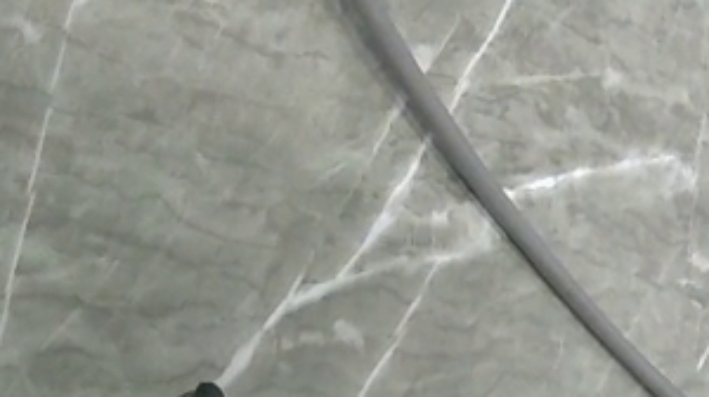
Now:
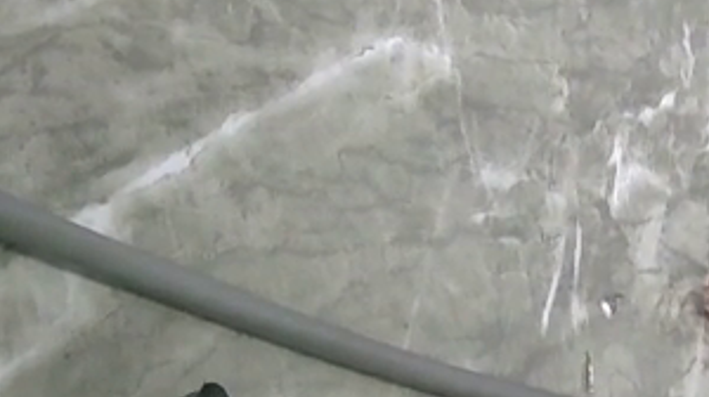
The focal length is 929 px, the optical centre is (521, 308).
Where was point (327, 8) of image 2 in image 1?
[643, 125]
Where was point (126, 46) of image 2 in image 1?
[545, 109]
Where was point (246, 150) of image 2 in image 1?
[582, 189]
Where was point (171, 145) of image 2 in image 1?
[549, 171]
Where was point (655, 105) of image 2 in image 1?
out of view
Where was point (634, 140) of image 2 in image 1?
out of view
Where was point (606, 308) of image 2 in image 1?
out of view
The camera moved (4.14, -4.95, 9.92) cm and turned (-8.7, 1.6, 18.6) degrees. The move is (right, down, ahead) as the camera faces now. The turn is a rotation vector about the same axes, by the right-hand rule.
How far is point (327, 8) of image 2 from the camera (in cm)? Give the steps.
Match in image 1: (643, 125)
Lens distortion: small
Without the rotation = (643, 125) rotated by (8.7, -1.6, -18.6) degrees = (531, -51)
Parallax in x = 531 - 327 = 204 px
Pixels from centre = 531 - 521 = 10 px
Depth = (focal length × move right - pixels from centre × move ahead) / parallax = (929 × 4.14 - 10 × 9.92) / 204 = (3846.06 - 99.2) / 204 = 3746.86 / 204 = 18.4 cm
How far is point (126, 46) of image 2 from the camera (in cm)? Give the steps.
Match in image 1: (545, 109)
Lens distortion: small
Without the rotation = (545, 109) rotated by (8.7, -1.6, -18.6) degrees = (429, -35)
Parallax in x = 429 - 126 = 303 px
Pixels from centre = 429 - 521 = -92 px
Depth = (focal length × move right - pixels from centre × move ahead) / parallax = (929 × 4.14 - (-92) × 9.92) / 303 = (3846.06 - (-912.64)) / 303 = 4758.7 / 303 = 15.7 cm
